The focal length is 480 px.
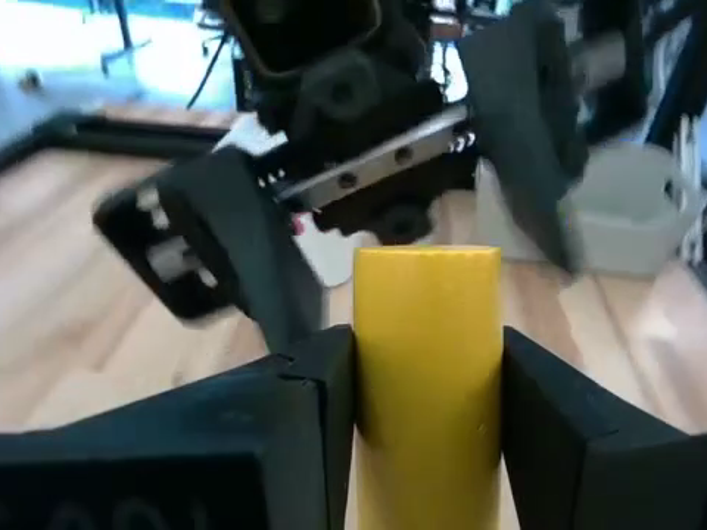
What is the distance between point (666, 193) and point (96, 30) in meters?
4.849

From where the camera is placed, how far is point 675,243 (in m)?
0.414

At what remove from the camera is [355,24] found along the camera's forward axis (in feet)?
0.508

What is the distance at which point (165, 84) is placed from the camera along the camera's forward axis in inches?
127.13

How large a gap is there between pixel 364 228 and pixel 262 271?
74 millimetres

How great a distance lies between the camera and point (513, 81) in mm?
127

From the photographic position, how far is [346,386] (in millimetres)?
86

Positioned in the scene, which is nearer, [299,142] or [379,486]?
[379,486]

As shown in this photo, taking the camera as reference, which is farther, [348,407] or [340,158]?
[340,158]

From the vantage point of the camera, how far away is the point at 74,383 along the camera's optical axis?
0.315 m

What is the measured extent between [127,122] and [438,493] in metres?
0.676

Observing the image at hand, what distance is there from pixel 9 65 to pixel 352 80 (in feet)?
14.001

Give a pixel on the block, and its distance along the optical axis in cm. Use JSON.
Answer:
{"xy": [429, 346], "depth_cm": 8.8}

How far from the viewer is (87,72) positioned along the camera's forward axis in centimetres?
347.2

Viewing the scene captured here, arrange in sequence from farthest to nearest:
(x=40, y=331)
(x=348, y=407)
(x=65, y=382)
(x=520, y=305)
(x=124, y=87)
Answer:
(x=124, y=87)
(x=520, y=305)
(x=40, y=331)
(x=65, y=382)
(x=348, y=407)

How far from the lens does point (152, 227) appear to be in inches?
6.52

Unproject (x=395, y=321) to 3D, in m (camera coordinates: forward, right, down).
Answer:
(0.089, 0.008, 0.011)

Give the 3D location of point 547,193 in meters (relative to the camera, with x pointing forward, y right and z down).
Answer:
(0.106, 0.044, -0.016)
